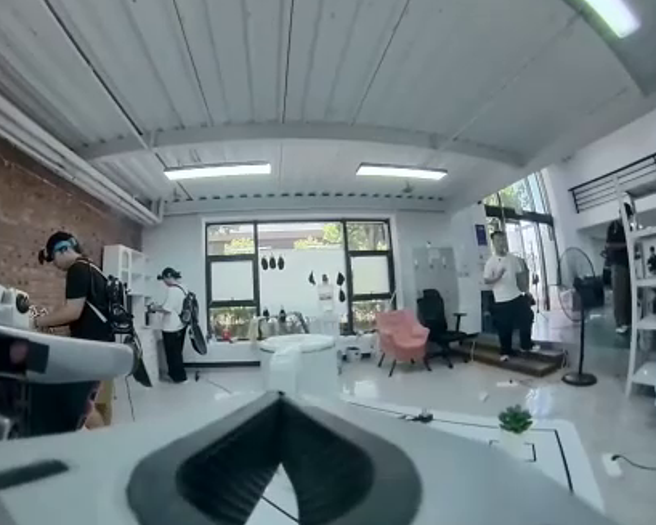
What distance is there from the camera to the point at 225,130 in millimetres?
2147

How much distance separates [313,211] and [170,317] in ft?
9.58

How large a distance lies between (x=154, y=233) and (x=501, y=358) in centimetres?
582.5

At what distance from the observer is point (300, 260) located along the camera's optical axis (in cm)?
442.3

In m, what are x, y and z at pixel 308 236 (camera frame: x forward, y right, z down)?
(4.514, -0.355, -0.482)

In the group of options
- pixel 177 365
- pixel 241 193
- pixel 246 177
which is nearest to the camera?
pixel 177 365

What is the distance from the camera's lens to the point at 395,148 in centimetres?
262.8

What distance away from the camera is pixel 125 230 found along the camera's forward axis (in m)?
3.03

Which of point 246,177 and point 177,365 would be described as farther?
point 246,177

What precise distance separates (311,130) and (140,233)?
343.7 cm

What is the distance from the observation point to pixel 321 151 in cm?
292.0

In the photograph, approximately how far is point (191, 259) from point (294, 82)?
325.5cm

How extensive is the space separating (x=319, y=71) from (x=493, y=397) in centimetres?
333.5

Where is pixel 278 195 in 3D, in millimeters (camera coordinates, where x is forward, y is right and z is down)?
(4070, -840, -1177)

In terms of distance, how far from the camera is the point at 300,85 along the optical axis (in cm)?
184.8

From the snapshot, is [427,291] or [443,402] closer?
[443,402]

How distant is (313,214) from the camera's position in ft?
14.41

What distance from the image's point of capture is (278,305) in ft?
13.90

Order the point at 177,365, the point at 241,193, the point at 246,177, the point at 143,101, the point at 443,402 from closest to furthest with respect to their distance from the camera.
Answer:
the point at 143,101 < the point at 443,402 < the point at 177,365 < the point at 246,177 < the point at 241,193

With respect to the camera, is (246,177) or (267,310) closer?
(246,177)

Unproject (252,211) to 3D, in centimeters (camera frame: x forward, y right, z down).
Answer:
(408.8, -130.8, -92.0)

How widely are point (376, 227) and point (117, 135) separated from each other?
434.2cm

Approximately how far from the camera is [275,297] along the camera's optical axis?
4247mm
